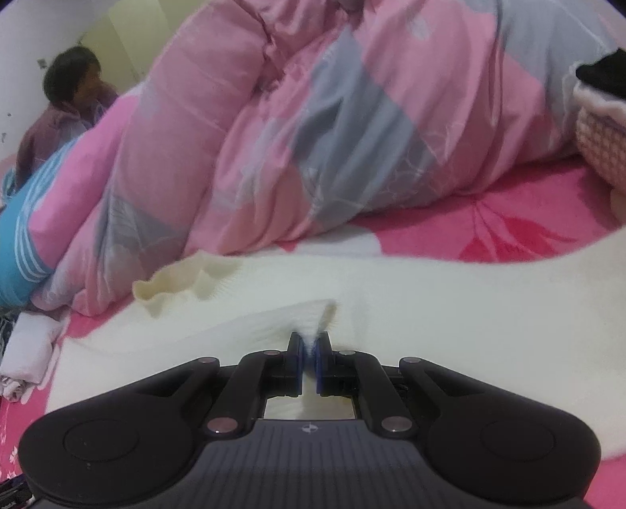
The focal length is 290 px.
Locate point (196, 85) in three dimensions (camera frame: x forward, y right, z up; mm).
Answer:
(319, -148, 218)

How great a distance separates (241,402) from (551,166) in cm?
39.3

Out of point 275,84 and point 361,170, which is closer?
point 361,170

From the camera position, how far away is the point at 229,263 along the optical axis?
0.31 metres

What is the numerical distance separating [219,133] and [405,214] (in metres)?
0.25

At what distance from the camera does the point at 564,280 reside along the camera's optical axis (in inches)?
6.04

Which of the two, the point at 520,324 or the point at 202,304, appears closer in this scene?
the point at 520,324

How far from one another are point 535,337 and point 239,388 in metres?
0.17

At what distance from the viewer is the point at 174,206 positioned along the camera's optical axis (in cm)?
35.6

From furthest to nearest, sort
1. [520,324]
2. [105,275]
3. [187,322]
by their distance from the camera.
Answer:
[105,275], [187,322], [520,324]

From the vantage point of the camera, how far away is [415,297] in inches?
8.36

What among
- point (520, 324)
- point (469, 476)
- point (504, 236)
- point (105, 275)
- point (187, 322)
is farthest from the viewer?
point (105, 275)

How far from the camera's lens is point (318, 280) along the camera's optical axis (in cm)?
26.6

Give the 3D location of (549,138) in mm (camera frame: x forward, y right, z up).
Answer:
(234, 258, 131)

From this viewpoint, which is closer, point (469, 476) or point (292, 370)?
point (469, 476)

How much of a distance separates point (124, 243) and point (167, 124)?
0.551 feet

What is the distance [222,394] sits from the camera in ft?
0.22

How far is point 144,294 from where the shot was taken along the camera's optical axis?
1.050 feet

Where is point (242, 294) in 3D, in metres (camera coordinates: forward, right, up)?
(0.293, -0.071, -0.040)

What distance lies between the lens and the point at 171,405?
58 mm

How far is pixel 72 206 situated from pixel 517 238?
626 millimetres

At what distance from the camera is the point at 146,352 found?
10.35 inches
